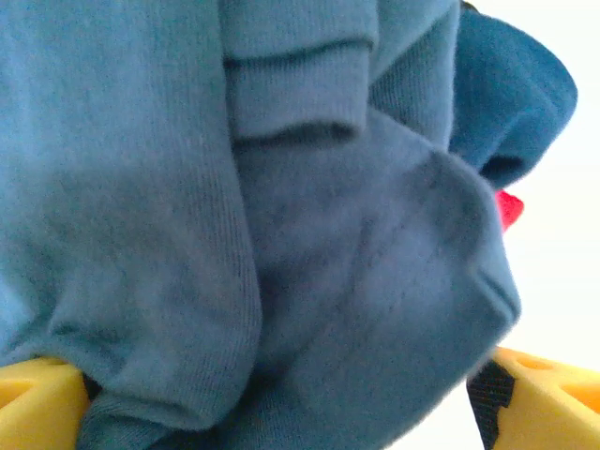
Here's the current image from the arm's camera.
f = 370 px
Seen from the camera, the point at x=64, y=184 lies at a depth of 61 mm.
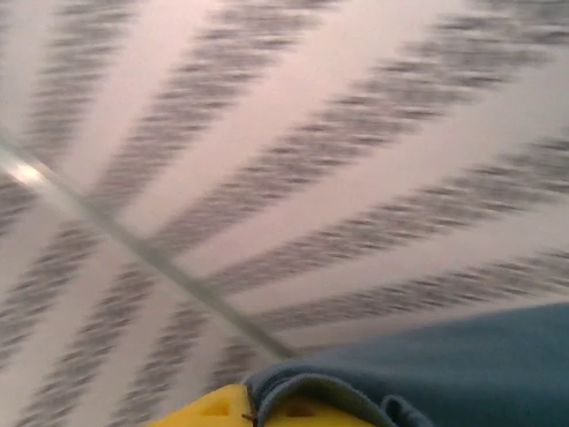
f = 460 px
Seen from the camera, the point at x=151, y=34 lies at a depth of 476 mm.
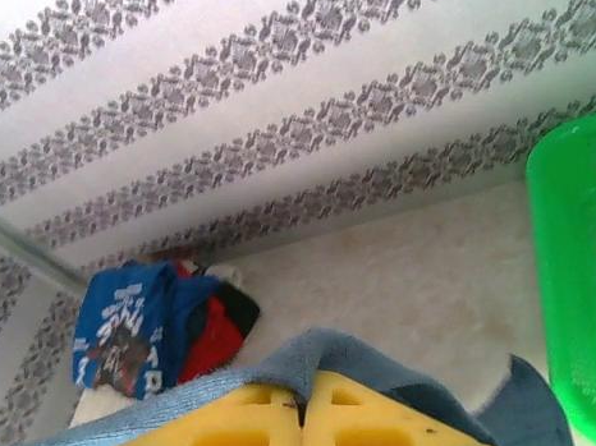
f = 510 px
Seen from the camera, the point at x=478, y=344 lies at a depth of 595 mm.
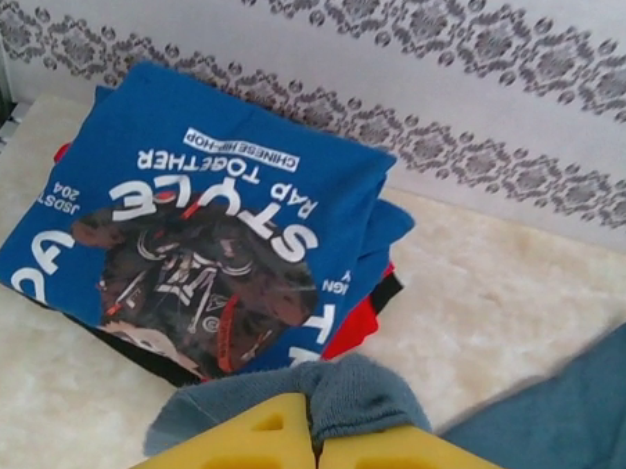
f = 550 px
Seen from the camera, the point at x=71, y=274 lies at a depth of 371 mm.
